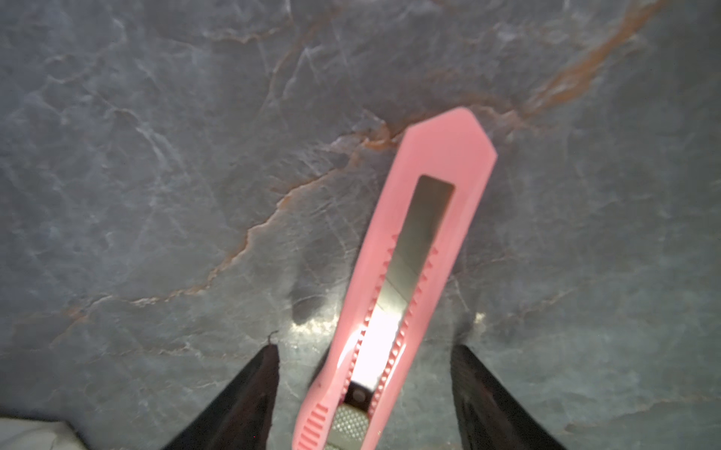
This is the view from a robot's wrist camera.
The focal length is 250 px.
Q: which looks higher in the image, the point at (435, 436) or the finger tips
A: the finger tips
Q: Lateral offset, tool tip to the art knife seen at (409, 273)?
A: 1.5 cm right
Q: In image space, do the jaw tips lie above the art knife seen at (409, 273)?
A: no
